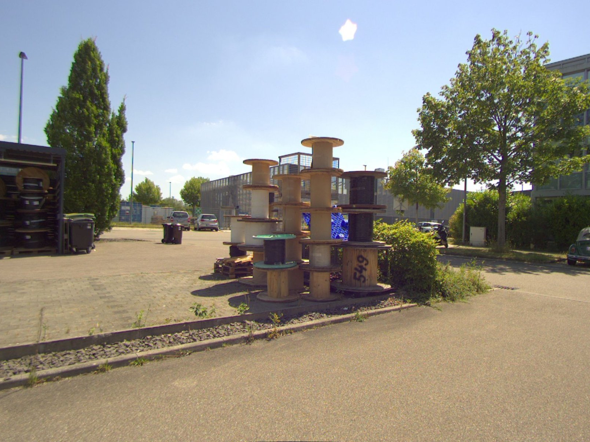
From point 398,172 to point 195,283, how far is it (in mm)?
22909

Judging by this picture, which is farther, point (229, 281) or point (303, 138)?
point (229, 281)

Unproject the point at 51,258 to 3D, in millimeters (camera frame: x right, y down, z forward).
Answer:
(-7242, 1070, 10817)

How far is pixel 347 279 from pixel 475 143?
12331 mm

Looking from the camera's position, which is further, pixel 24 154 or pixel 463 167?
pixel 463 167

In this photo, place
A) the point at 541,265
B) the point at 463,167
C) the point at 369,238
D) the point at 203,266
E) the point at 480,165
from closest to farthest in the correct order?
the point at 369,238 < the point at 203,266 < the point at 541,265 < the point at 480,165 < the point at 463,167

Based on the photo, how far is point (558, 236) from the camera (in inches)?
750

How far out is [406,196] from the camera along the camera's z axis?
1132 inches

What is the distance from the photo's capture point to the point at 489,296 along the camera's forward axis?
726cm

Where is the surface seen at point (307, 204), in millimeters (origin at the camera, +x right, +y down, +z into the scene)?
(231, -283, 6705)

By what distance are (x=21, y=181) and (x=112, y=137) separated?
609cm

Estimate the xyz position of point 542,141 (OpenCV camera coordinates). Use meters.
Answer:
(12.09, -3.75, 17.73)

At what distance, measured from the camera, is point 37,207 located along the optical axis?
12.6 meters

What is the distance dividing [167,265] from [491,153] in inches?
612

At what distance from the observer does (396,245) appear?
7.90 metres

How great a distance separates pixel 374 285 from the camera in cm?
698

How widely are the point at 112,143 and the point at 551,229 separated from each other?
2311cm

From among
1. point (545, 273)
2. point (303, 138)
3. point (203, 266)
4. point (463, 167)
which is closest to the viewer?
point (303, 138)

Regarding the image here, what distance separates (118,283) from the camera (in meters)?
7.29

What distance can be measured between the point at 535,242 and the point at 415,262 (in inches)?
694

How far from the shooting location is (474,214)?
2165 centimetres

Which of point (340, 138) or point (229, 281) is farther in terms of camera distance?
point (229, 281)

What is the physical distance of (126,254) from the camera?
11947mm
